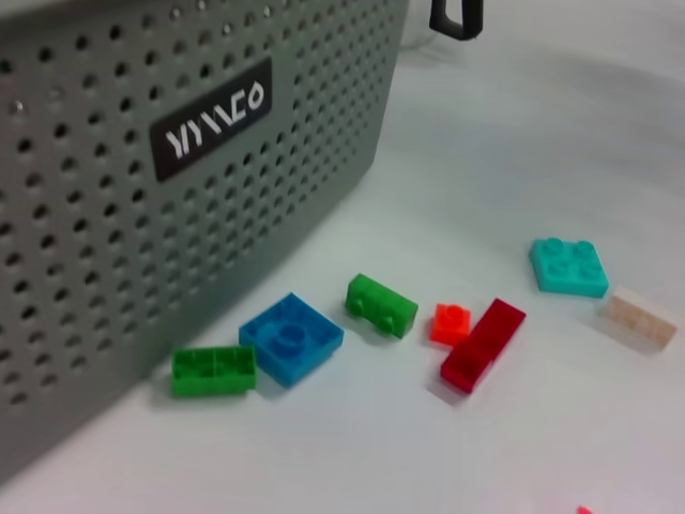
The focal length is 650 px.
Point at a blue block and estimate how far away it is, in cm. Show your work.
Location: (291, 336)
Edge pixels: (259, 364), (318, 313)
Size in pixels = √((318 − 259)² + (364 − 313)²) = 78 px
True size ≈ 3.3 cm
Depth = focal length × true size / size in pixels = 650 × 3.3 / 78 = 27.5 cm
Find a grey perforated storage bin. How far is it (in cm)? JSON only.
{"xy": [182, 134], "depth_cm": 20.3}
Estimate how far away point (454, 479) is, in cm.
24.3
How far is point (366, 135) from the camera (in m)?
0.342
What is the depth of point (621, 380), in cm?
28.8
